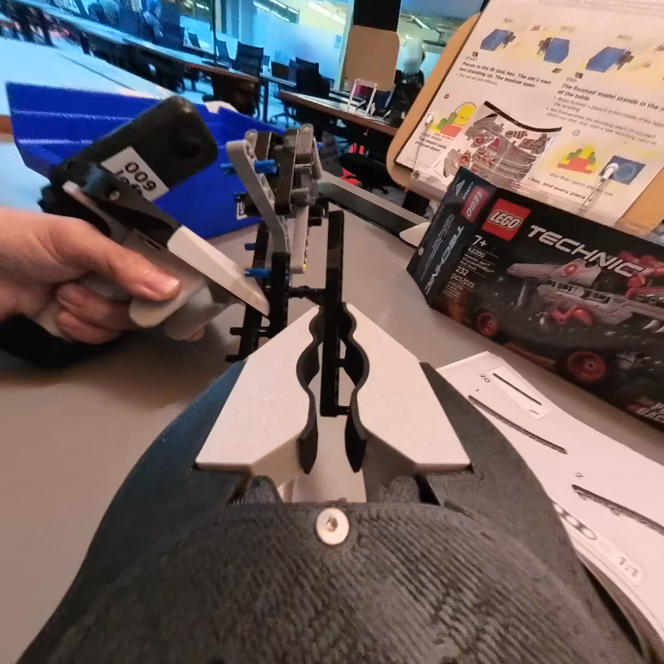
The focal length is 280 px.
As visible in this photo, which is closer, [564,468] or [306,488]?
[306,488]

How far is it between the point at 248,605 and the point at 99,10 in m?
6.479

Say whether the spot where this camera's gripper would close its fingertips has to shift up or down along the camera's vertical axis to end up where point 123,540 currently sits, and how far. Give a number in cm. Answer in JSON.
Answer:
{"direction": "down", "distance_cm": 5.2}

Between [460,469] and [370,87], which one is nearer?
[460,469]

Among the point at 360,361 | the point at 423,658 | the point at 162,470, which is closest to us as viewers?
the point at 423,658

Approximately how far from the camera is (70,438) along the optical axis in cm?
15.4

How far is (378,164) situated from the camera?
6.667ft

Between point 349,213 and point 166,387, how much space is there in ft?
1.500

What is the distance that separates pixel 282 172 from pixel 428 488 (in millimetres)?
148

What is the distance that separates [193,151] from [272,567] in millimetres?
261

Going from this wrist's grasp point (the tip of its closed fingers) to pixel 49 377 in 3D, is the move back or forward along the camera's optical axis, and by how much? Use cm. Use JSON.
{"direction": "forward", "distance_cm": 2.3}

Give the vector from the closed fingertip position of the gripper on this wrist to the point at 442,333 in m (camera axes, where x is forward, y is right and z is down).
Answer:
(0.157, 0.123, 0.016)

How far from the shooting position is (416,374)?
8.9 centimetres

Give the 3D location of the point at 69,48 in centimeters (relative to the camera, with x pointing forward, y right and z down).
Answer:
(360.5, -339.5, -367.2)

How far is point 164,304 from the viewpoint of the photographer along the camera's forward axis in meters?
0.155

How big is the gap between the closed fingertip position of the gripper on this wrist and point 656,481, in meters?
0.261

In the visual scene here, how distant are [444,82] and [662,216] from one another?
0.316 meters

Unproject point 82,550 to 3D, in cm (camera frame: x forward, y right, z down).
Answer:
(12.3, -11.0, 9.6)

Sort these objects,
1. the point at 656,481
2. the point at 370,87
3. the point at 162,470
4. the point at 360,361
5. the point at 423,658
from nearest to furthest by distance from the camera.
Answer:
the point at 423,658, the point at 162,470, the point at 360,361, the point at 656,481, the point at 370,87

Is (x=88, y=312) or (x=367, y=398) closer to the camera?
(x=367, y=398)

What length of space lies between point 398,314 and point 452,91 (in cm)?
33.9

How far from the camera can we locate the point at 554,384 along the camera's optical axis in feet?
0.950

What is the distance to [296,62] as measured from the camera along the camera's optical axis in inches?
147.46

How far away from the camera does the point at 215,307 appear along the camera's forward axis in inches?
7.15

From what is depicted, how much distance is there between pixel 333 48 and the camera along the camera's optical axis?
4579 millimetres

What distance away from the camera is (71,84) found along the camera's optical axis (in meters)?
0.724

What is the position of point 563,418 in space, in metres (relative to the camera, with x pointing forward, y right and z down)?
(0.248, 0.206, 0.078)
